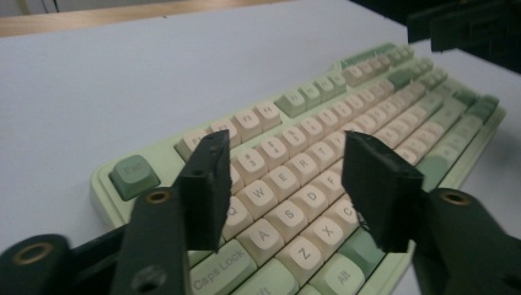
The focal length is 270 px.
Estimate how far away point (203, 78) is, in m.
0.269
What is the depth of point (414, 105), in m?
0.241
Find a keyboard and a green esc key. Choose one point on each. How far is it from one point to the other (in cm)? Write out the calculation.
Keyboard: pixel (297, 248), depth ≈ 12.6 cm
Green esc key: pixel (134, 178), depth ≈ 13.0 cm
Gap in the image plane ≈ 8.5 cm
Depth gap = 13.0 - 12.6 = 0.4 cm
Distance = √(gap in the image plane² + depth gap²) = √(8.5² + 0.4²) = 8.5 cm
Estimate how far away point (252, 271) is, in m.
0.118
